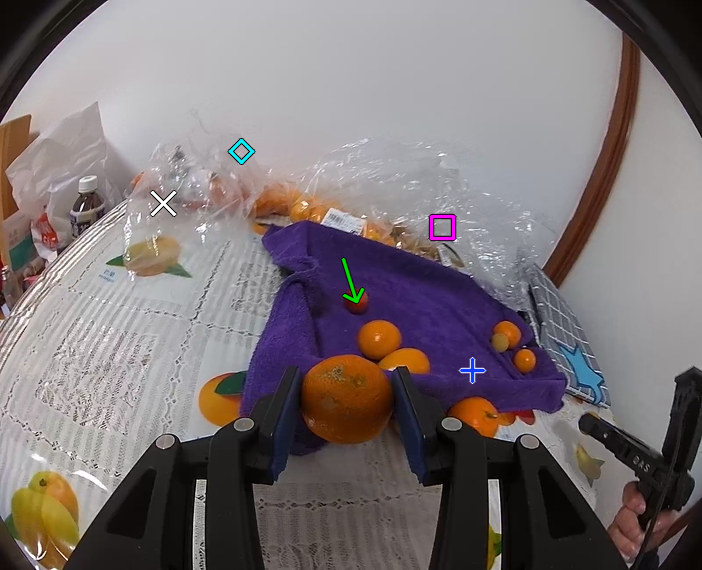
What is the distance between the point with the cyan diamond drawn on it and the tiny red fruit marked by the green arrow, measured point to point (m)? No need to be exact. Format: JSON {"estimate_m": 0.24}
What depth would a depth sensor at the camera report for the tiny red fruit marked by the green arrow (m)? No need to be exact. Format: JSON {"estimate_m": 0.25}
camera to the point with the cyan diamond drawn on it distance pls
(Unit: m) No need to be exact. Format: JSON {"estimate_m": 0.28}
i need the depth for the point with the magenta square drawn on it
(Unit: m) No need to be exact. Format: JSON {"estimate_m": 0.41}
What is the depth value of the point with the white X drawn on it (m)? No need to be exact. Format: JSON {"estimate_m": 0.21}
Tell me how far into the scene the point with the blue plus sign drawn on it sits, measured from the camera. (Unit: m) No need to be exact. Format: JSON {"estimate_m": 0.25}
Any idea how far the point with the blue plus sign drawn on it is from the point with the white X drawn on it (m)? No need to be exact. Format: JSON {"estimate_m": 0.36}
